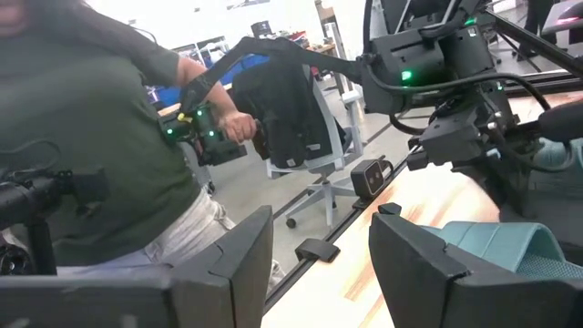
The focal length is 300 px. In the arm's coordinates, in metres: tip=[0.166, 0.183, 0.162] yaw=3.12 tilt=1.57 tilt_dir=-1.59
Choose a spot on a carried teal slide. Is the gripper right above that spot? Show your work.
Carried teal slide: pixel (516, 246)
Spot straight below the gripper: below the image
Gap right in the image: about 0.129 m
Gap up in the image: about 0.088 m
Image right, in the arm's axes = (cos(yaw), sin(yaw)) = (cos(3.12), sin(3.12)) = (-1.000, 0.022)
Image up, in the arm's axes = (-sin(yaw), cos(yaw)) = (-0.022, -1.000)
Move = gap right * image right + gap up * image up = 0.129 * (-1.000, 0.022) + 0.088 * (-0.022, -1.000) = (-0.131, -0.085) m
New position = tip + move = (0.166, 0.183) + (-0.131, -0.085) = (0.035, 0.098) m
Distance to move = sqrt((-0.131)^2 + (-0.085)^2) = 0.156 m
Lined up (within 0.02 m)? 0.156 >= 0.02, so no
